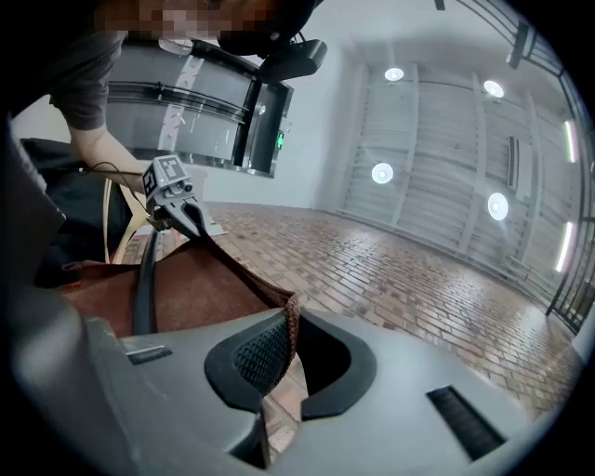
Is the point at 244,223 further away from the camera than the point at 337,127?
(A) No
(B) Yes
(A) No

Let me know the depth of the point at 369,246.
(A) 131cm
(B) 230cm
(A) 131cm

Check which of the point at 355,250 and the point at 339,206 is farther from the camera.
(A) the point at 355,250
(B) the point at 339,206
(B) the point at 339,206

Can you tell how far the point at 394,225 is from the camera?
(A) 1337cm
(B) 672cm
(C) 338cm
(C) 338cm

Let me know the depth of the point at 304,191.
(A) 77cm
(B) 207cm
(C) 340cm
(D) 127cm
(C) 340cm

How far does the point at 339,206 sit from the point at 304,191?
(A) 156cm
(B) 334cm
(A) 156cm

